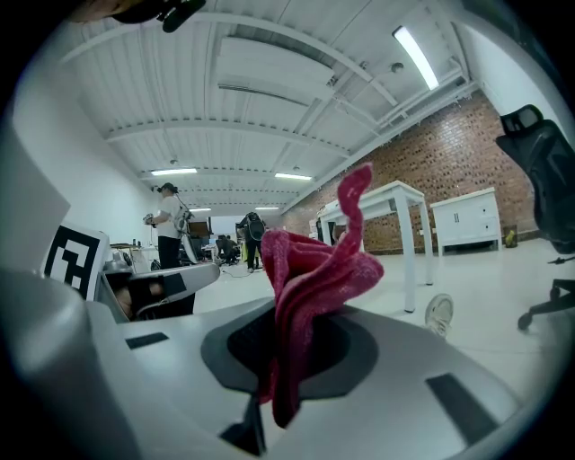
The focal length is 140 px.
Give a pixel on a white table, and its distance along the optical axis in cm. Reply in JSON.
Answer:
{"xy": [388, 192], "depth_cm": 68.8}

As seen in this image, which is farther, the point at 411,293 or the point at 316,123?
the point at 316,123

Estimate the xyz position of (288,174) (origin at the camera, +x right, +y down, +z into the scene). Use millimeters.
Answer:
(-64, -1576, 3647)

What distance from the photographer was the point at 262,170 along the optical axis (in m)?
3.952

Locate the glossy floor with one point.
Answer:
(485,278)

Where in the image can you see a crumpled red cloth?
(314,278)

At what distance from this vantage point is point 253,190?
17.141 ft

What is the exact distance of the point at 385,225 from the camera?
2600mm

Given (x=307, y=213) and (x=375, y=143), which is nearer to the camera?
(x=375, y=143)

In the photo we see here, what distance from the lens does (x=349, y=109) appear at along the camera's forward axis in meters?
1.907

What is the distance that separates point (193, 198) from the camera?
15.916 feet

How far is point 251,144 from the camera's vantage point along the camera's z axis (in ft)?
9.079

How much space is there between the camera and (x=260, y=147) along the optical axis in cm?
294.5

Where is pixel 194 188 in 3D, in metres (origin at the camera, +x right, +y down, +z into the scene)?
(-3.469, -1.535, 4.167)

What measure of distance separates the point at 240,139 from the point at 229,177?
1.707 metres

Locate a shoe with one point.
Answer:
(439, 314)

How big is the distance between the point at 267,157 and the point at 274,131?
1.008 metres

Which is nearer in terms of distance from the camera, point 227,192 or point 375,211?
point 375,211

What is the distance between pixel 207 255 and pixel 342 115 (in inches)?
258.48

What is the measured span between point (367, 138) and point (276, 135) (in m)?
2.304

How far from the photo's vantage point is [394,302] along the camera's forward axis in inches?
28.51
